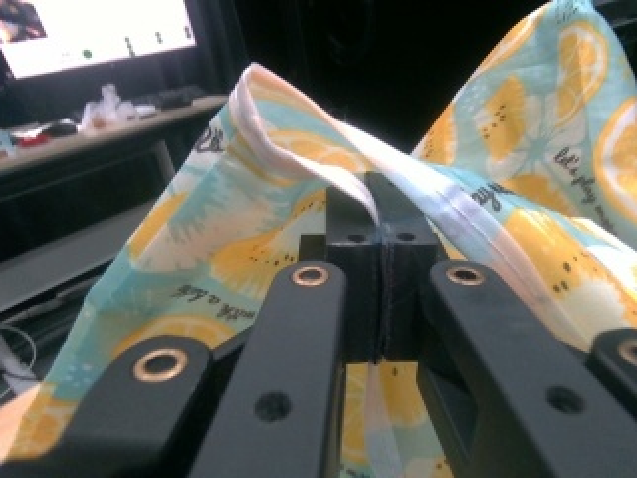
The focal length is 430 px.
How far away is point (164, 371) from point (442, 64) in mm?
1445

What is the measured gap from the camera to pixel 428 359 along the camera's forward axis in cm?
8.6

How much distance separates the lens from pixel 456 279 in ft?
0.256

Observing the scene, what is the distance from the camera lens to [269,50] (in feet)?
5.156

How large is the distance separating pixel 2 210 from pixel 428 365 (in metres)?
1.657

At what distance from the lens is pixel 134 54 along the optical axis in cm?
149.9

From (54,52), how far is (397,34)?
42.01 inches

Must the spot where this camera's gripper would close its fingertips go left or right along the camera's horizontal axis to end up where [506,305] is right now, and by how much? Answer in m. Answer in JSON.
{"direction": "right", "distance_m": 0.021}

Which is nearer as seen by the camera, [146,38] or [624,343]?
[624,343]

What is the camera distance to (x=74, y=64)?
1409 mm

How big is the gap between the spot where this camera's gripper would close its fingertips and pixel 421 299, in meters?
0.028

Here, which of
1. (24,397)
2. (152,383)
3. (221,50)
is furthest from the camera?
(221,50)

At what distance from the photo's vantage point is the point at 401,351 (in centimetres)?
9.3

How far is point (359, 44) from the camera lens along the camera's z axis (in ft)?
4.710

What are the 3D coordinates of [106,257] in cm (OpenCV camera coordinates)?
(-79.5, 7.1, 166.3)

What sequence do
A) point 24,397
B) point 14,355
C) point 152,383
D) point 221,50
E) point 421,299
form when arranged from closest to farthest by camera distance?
point 152,383 → point 421,299 → point 24,397 → point 14,355 → point 221,50

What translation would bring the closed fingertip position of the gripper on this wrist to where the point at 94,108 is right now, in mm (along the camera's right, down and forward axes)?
(-653, -371, 1166)

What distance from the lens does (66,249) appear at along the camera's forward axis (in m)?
1.557

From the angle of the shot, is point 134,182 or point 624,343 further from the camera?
point 134,182

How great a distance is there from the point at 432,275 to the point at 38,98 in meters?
1.674

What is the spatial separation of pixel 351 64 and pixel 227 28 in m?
0.482

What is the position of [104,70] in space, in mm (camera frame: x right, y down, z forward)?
(-722, -570, 1495)

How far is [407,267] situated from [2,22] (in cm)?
162.6

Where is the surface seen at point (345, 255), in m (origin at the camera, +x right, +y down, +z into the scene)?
(0.006, 0.004, 0.090)

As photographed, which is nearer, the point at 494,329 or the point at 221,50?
the point at 494,329

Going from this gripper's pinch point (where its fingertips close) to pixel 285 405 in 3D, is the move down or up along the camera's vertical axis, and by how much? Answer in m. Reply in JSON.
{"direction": "down", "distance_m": 0.025}

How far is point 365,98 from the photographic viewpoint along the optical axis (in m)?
1.512
